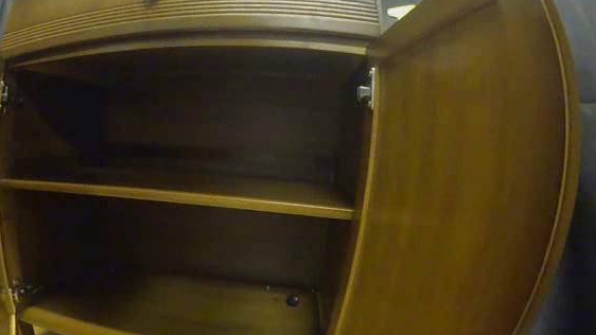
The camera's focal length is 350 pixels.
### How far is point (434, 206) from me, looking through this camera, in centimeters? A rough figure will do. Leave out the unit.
22

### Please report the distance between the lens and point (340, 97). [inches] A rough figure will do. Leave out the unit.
26

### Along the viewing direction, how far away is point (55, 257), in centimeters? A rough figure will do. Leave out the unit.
51

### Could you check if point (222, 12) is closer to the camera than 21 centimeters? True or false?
False.

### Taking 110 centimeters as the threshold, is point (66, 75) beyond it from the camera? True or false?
False.

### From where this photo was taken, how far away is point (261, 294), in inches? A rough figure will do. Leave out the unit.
26

